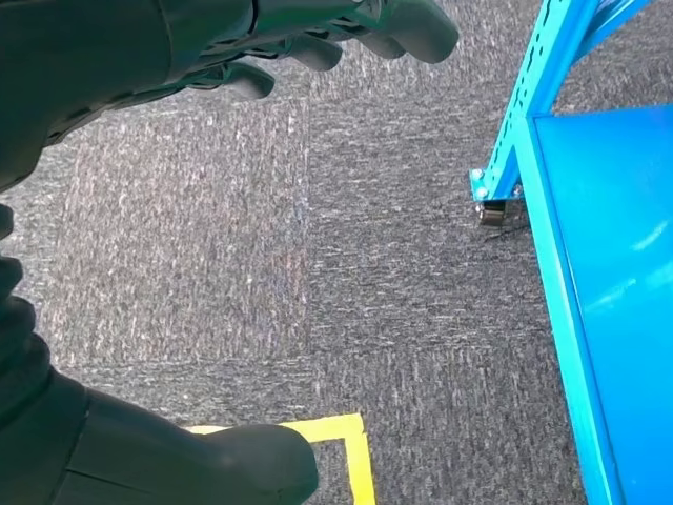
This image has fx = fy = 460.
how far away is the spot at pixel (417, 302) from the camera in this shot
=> 0.267 m.
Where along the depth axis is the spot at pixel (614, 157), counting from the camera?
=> 0.178 m.
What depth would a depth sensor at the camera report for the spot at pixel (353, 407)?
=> 0.251 m.
